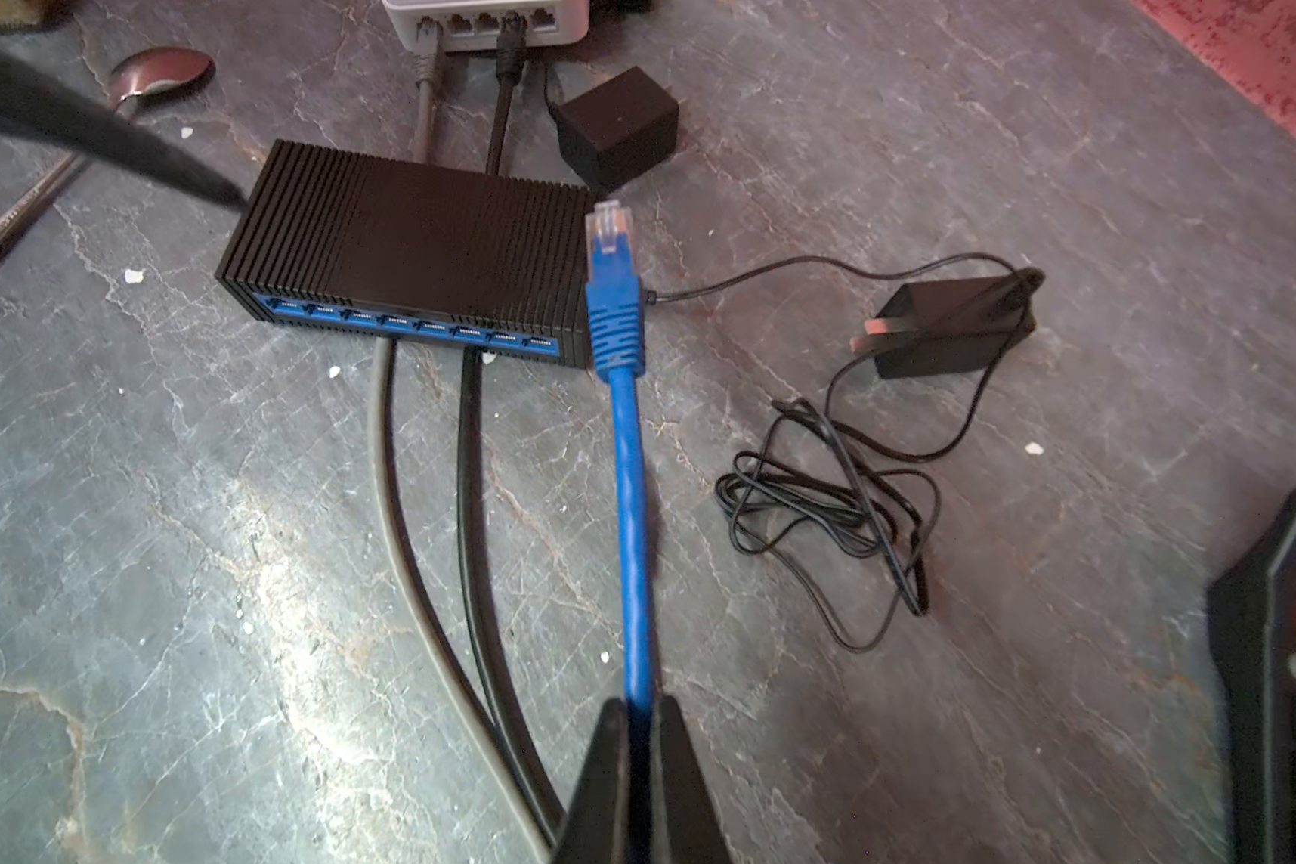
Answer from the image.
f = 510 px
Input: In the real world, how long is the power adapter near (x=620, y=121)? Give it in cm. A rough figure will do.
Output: That's around 6 centimetres.
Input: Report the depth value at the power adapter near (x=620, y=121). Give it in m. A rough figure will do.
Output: Around 0.24 metres.
